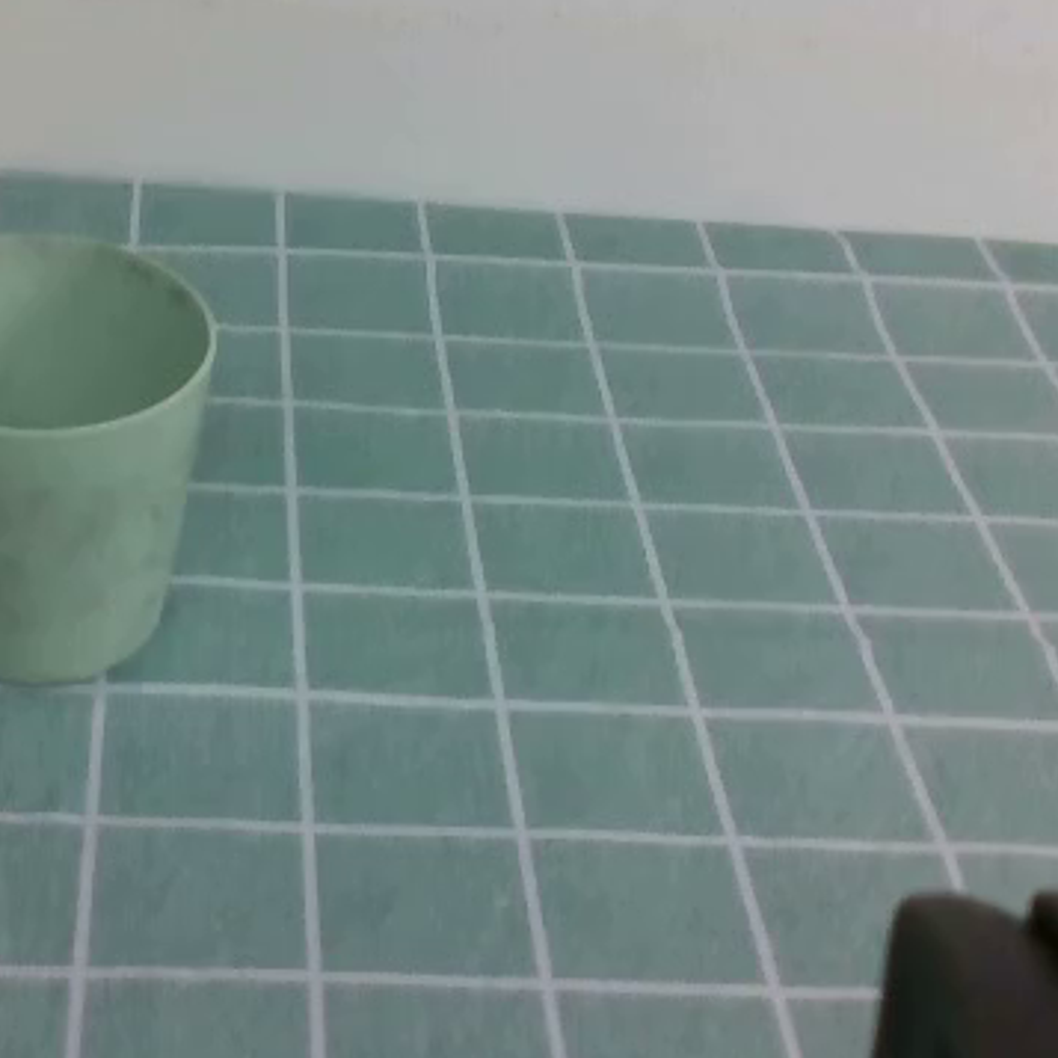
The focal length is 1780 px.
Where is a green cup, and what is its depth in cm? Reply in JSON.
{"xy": [42, 490], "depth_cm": 37.8}
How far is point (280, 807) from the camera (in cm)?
41.5
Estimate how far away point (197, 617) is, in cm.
46.2
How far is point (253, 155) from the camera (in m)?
0.637
